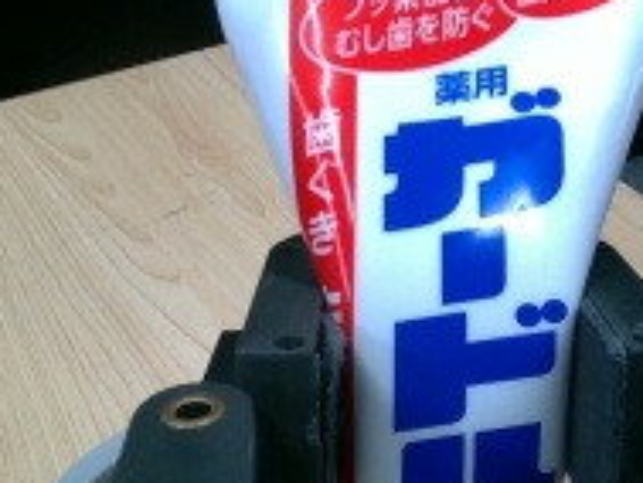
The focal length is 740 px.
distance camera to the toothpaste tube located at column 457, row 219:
7.5 cm.
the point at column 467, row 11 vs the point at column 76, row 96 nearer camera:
The point at column 467, row 11.
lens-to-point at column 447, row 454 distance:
8.3 cm.
